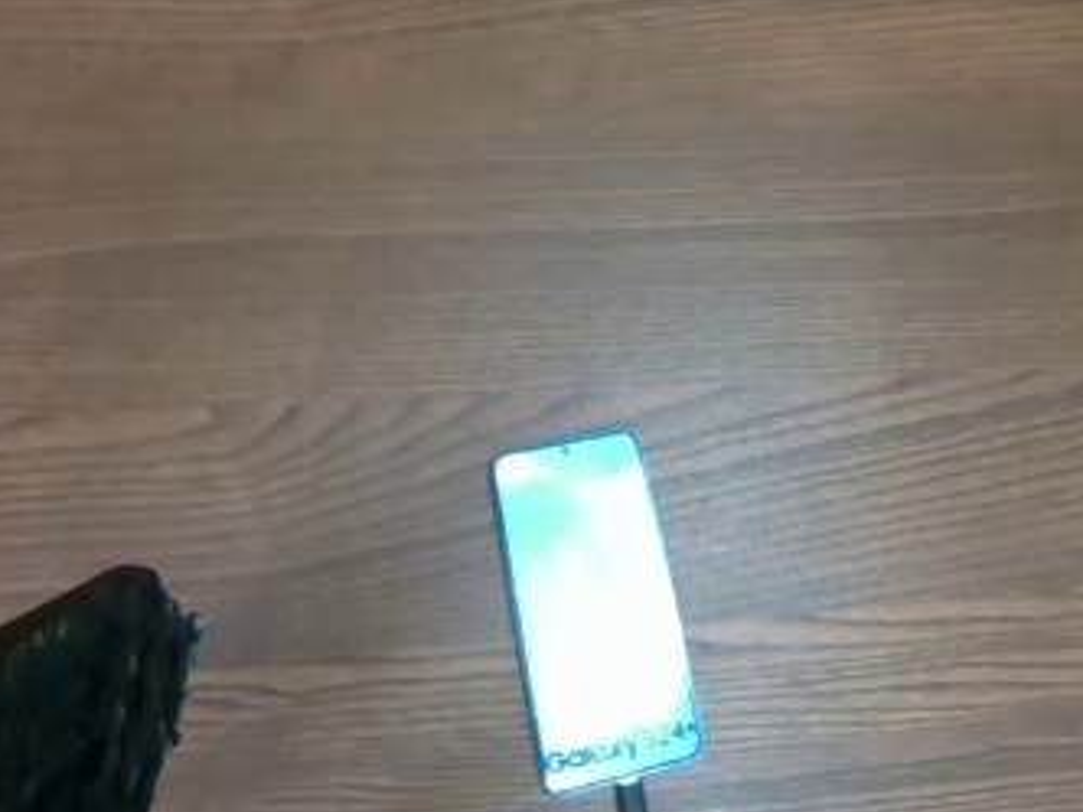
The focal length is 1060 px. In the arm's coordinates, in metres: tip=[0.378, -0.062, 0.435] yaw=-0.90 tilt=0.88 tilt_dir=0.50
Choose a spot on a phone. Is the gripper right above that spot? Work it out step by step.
Phone: at (598, 614)
Going straight down, the gripper lands at: (499, 689)
Gap right in the picture: about 0.044 m
Gap up in the picture: about 0.034 m
Picture right, in the arm's axes = (cos(yaw), sin(yaw)) = (cos(-0.90), sin(-0.90)) = (0.622, -0.783)
Picture up, in the arm's axes = (-sin(yaw), cos(yaw)) = (0.783, 0.622)
Move = gap right * picture right + gap up * picture up = 0.044 * (0.622, -0.783) + 0.034 * (0.783, 0.622) = (0.054, -0.013) m
Goal = tip + move = (0.378, -0.062) + (0.054, -0.013) = (0.432, -0.075) m
Distance to move = sqrt(0.054^2 + (-0.013)^2) = 0.056 m
Lined up (within 0.02 m)? 0.056 >= 0.02, so no
